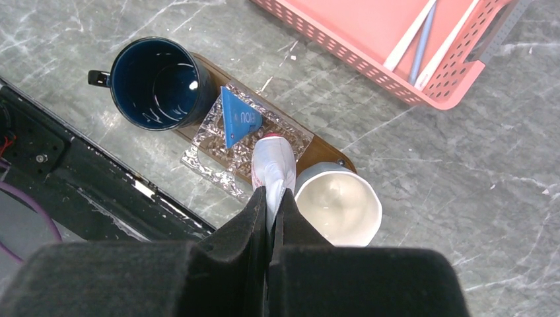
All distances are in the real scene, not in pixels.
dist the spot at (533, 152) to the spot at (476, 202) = 10.2 cm.
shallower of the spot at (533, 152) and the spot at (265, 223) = The spot at (265, 223).
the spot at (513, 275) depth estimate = 41.2 cm.
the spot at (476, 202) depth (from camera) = 40.0 cm.
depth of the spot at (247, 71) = 38.4 cm.
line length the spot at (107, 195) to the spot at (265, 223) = 39.6 cm.
